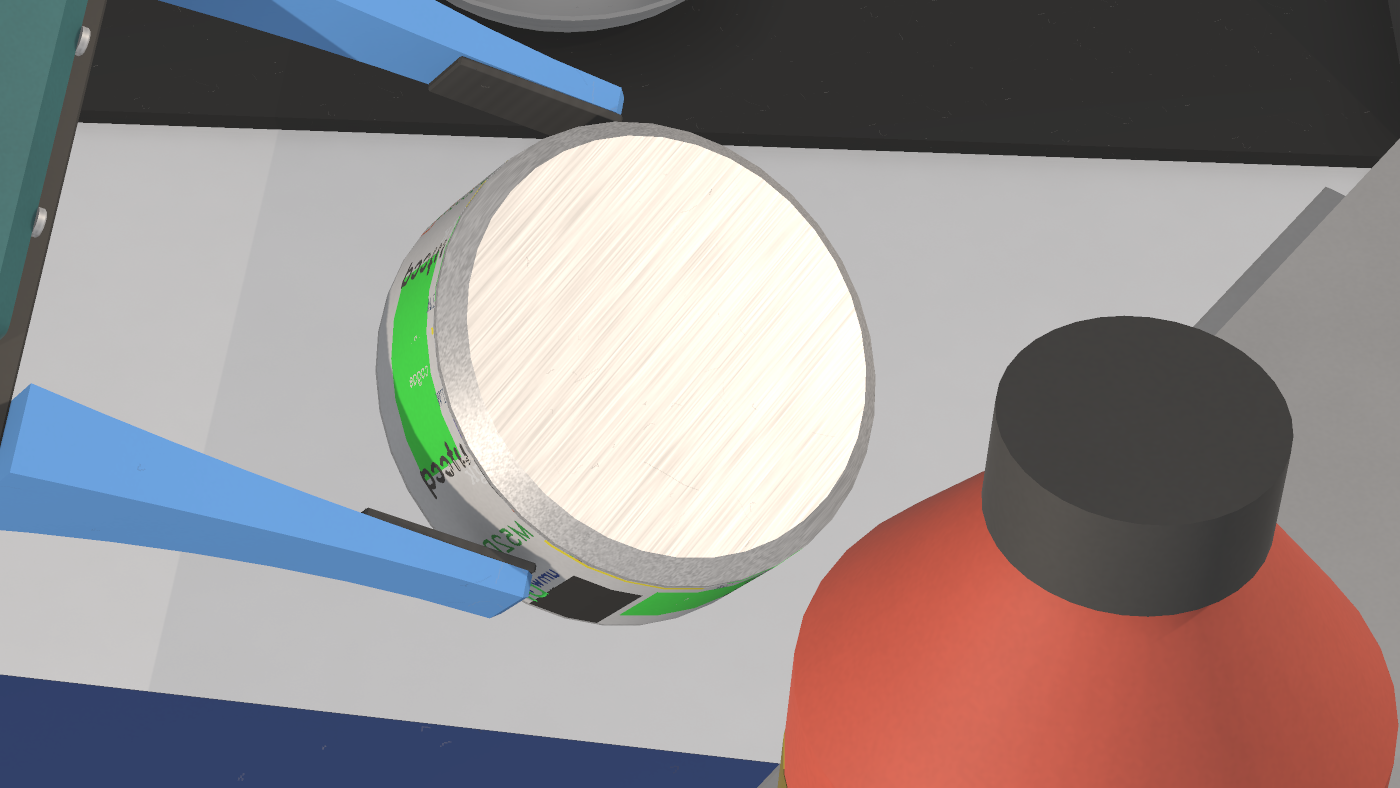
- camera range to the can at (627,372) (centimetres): 88.3
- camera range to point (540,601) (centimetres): 89.4
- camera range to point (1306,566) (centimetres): 53.4
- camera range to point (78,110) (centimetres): 86.4
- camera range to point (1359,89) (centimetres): 227.3
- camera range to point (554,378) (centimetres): 87.7
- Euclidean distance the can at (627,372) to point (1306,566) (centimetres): 35.8
